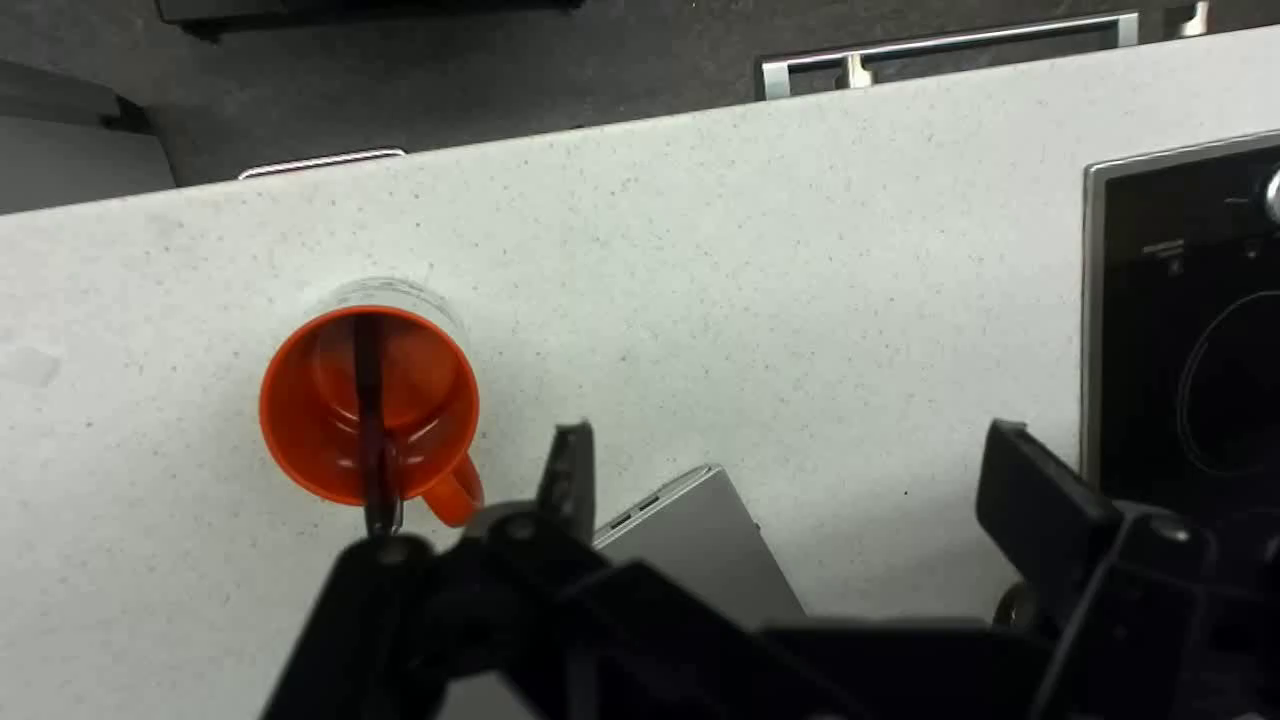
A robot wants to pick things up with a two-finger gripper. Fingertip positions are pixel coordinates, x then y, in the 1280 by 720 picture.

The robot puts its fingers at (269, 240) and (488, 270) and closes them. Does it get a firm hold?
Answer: No

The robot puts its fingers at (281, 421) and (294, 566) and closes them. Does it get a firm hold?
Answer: No

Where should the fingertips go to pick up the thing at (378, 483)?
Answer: [[260, 443], [486, 437]]

